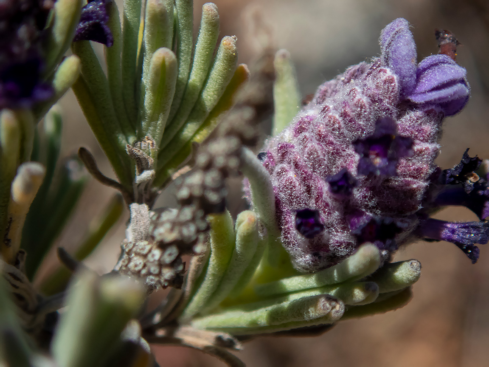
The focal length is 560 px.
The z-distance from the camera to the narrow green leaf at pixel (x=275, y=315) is 5 cm.
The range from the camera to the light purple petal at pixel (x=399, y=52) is 5 cm.
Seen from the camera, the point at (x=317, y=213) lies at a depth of 5 cm.
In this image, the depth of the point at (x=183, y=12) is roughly 5 cm.
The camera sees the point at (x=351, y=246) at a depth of 5 cm.
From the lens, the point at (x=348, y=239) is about 5 cm away.
